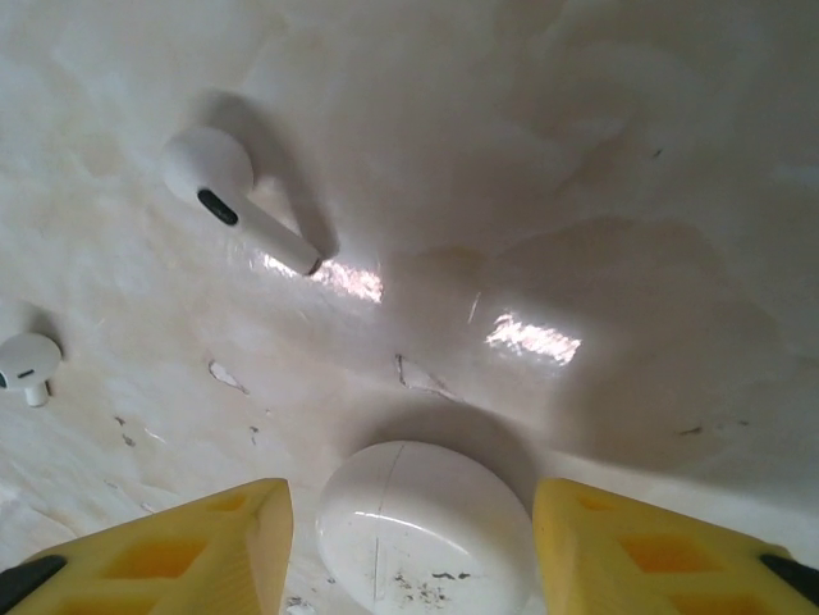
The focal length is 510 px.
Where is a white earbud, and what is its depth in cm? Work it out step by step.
Pixel: (30, 355)
Opposite edges: (18, 390), (36, 335)
Span in pixels = √((36 - 18)² + (390 - 335)²) = 58 px
True span ≈ 1.5 cm
Depth = focal length · true span / span in pixels = 510 · 1.5 / 58 = 13.2 cm
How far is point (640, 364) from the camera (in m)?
0.087
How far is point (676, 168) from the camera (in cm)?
7.1
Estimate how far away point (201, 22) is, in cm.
8.4
